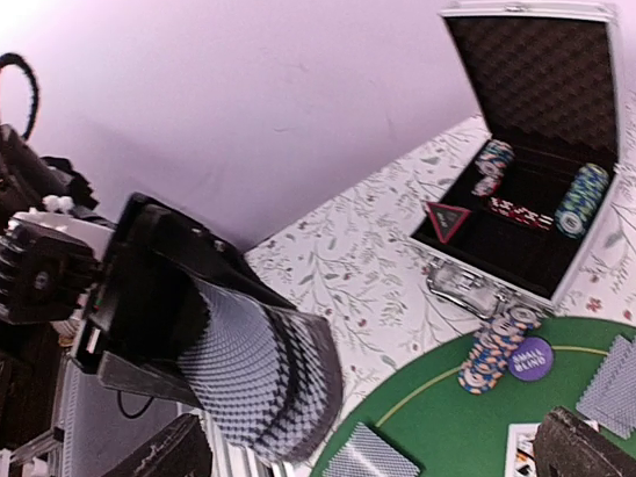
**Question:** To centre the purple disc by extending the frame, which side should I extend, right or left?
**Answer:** Right

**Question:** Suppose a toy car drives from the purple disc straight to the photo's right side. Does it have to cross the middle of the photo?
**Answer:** No

